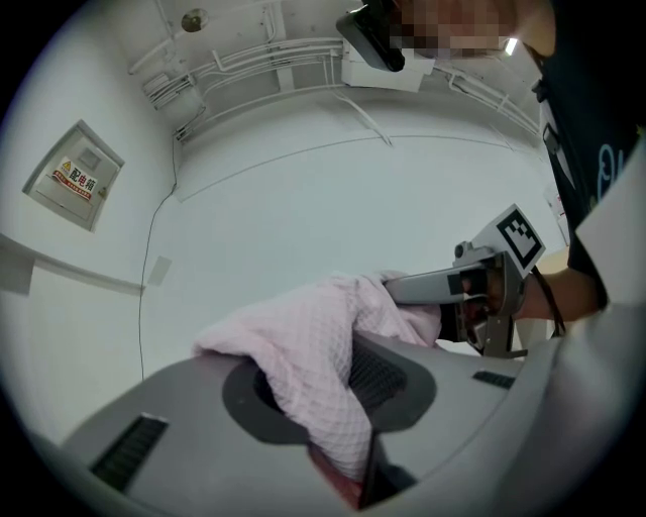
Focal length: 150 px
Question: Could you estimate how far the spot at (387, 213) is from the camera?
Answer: 73.5 centimetres.

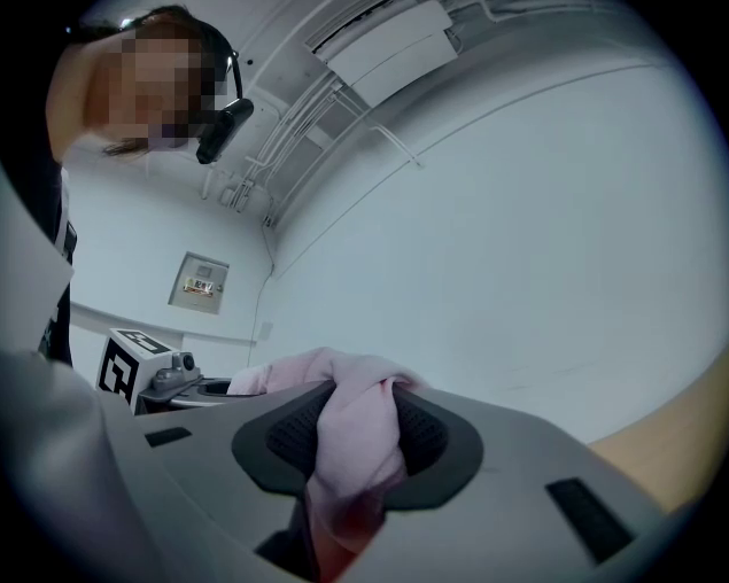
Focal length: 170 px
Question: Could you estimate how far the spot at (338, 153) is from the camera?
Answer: 140.4 centimetres.

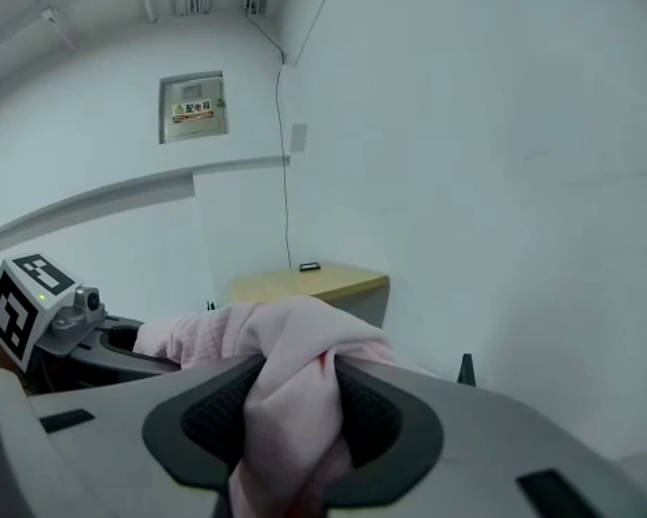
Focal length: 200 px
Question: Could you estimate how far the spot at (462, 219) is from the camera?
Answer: 49.4 centimetres.

